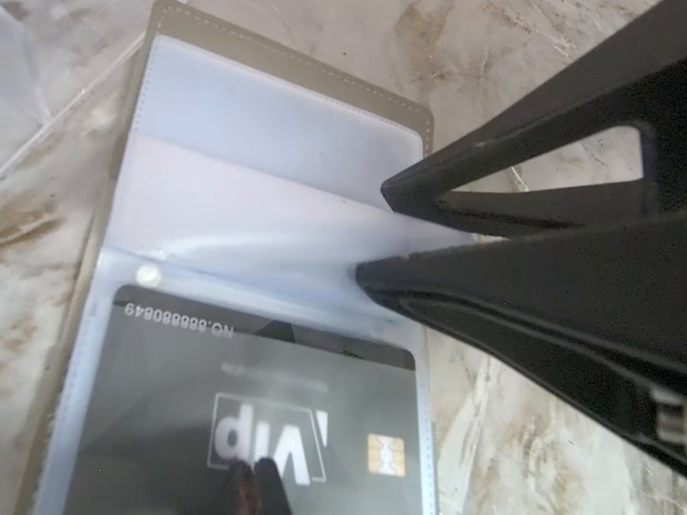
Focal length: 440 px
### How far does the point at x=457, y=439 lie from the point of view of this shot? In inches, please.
5.7in from the camera.

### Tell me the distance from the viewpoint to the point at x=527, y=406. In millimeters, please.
About 163mm.

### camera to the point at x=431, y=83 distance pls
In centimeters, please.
The camera is 19.4cm from the point at x=431, y=83.

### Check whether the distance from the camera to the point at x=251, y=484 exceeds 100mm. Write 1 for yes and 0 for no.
0

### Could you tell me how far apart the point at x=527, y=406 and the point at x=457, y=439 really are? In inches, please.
About 1.3in, straight-line.

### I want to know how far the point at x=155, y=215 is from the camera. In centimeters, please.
About 9.9cm.

